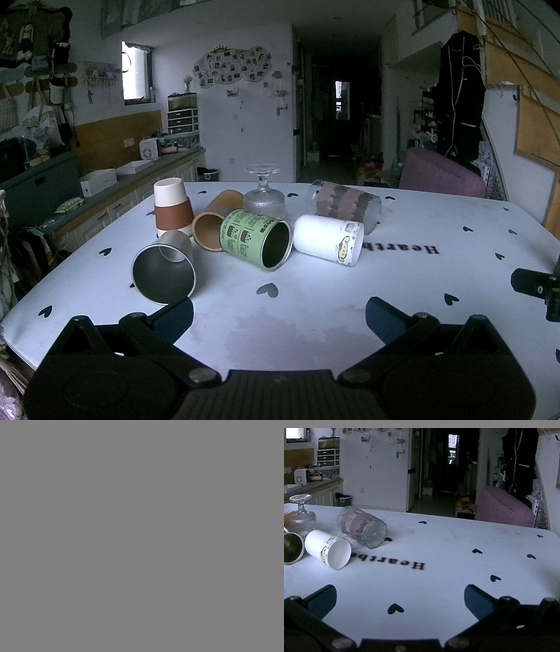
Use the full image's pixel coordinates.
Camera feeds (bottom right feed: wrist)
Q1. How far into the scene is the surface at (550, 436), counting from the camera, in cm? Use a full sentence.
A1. From where the picture was taken, the surface at (550, 436) is about 61.3 centimetres away.

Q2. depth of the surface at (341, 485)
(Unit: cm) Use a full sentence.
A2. The estimated depth of the surface at (341, 485) from the camera is 275.1 centimetres.

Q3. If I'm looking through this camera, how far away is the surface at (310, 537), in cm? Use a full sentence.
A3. From where the picture was taken, the surface at (310, 537) is about 34.8 centimetres away.

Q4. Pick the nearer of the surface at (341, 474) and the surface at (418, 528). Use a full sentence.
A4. Comparing the surface at (341, 474) and the surface at (418, 528), the smaller distance from the camera belongs to the surface at (418, 528).

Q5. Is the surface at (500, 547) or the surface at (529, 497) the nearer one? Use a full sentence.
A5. Between the surface at (500, 547) and the surface at (529, 497), the one that comes first in depth is the surface at (500, 547).

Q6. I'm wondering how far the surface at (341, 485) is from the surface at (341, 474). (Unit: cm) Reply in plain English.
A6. Straight-line distance, the surface at (341, 474) to the surface at (341, 485): 17.3 centimetres.

